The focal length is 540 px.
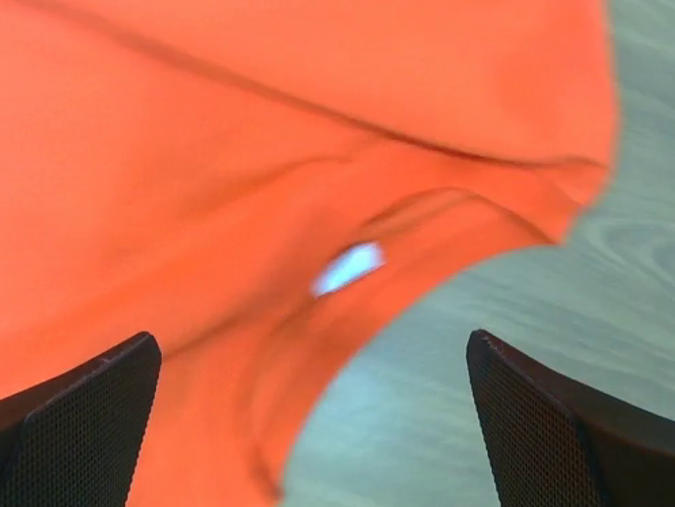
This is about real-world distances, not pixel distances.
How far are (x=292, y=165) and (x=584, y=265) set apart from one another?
137mm

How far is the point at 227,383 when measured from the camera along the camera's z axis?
235 mm

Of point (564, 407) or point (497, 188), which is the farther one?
point (497, 188)

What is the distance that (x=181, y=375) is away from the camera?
0.765 ft

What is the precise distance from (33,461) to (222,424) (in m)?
0.16

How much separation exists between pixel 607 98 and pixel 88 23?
21.6cm

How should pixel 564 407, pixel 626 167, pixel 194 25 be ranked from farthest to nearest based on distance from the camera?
1. pixel 626 167
2. pixel 194 25
3. pixel 564 407

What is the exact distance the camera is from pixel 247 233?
226 millimetres

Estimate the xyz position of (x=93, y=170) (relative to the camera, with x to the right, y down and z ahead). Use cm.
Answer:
(-10.1, -3.4, 21.9)

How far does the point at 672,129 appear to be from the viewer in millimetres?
233

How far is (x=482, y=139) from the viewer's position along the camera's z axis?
228mm

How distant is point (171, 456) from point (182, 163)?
0.430 feet

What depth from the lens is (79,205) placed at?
0.22 m

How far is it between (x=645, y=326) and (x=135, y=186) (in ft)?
0.78

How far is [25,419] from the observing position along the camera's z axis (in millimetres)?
85

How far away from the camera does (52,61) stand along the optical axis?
0.21m

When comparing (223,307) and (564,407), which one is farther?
(223,307)

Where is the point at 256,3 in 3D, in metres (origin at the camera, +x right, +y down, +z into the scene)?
(-0.033, -0.099, 0.215)

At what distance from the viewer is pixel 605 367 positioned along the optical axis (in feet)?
0.81

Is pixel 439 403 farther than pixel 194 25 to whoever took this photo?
Yes

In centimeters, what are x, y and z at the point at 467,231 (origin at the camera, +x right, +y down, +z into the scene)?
(5.7, -0.9, 23.3)

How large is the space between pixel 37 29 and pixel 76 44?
16mm

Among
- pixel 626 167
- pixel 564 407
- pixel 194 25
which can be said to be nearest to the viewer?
pixel 564 407
